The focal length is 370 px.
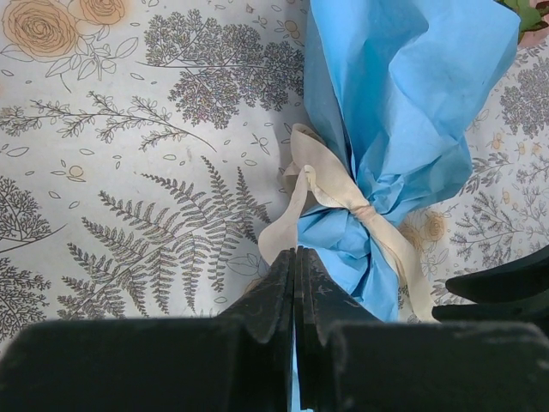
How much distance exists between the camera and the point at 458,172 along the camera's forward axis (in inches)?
9.96

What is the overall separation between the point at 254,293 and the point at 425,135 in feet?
0.60

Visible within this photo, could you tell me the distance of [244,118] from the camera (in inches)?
11.45

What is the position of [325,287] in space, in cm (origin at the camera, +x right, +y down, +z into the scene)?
(1.4, 2.2, 9.7)

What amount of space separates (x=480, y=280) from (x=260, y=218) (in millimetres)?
186

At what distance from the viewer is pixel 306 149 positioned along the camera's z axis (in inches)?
10.38

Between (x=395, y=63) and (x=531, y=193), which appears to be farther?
(x=531, y=193)

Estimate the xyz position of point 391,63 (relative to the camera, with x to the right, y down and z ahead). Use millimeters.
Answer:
(70, -85, 213)

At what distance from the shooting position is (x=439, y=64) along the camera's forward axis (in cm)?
22.3

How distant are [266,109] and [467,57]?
149mm

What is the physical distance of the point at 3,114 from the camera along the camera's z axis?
0.766 feet

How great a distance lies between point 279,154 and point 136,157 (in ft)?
0.35

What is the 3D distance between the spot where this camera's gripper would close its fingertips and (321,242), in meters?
0.09

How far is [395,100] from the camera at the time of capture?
217 mm

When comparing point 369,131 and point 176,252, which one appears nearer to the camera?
point 369,131

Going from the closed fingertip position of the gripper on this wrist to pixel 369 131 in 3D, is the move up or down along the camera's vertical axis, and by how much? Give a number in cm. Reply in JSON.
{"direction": "up", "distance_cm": 6.8}

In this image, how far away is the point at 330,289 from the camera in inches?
3.74

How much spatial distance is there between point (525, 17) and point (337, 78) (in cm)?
26.2

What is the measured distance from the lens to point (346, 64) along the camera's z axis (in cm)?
22.7

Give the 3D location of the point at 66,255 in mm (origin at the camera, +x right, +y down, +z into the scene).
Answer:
(-129, 31, 240)

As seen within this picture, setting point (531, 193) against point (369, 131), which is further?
point (531, 193)

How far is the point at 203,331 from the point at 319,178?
0.740 ft

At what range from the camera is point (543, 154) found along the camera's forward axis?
0.43m

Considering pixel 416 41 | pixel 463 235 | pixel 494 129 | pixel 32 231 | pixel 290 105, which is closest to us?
pixel 416 41

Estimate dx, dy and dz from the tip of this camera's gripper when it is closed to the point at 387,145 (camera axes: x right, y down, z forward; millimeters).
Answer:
(59, -58, 74)

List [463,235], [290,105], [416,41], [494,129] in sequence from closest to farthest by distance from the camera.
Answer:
[416,41] → [290,105] → [463,235] → [494,129]

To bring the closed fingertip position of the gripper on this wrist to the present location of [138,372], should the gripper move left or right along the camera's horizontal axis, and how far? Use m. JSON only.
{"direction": "left", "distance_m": 0.022}
